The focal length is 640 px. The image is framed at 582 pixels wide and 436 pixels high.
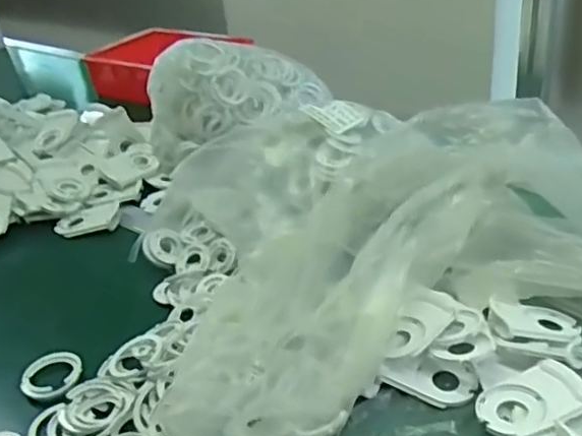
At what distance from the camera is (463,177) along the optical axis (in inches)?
24.65

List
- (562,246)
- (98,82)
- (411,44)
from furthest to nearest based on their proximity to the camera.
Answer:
(411,44) > (98,82) > (562,246)

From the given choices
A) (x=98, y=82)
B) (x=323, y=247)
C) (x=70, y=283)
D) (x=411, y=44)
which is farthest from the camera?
(x=411, y=44)

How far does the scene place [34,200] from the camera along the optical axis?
0.88 meters

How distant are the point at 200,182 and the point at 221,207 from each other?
0.04 m

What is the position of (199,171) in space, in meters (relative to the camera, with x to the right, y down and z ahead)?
(-0.106, -0.055, 0.755)

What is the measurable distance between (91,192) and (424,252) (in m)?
0.53

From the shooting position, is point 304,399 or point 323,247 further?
point 323,247

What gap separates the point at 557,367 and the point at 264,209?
0.34 metres

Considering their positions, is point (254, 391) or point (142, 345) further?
point (142, 345)

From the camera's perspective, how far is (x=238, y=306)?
1.911 ft

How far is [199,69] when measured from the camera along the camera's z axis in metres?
0.87

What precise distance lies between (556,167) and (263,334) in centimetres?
32.8

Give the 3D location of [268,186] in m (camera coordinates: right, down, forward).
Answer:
(-0.024, -0.035, 0.706)

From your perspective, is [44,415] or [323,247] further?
[323,247]

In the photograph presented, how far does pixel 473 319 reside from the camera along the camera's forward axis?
56.8 cm

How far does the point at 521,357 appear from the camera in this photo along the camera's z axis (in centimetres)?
54.6

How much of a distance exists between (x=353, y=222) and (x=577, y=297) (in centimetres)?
23.9

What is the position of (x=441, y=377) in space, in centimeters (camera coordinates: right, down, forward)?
(13.2, 14.0, 55.4)

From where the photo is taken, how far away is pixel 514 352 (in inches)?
21.39

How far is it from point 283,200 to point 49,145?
1.523ft

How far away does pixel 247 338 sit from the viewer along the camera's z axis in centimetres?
56.6

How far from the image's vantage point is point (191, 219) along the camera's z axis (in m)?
0.79
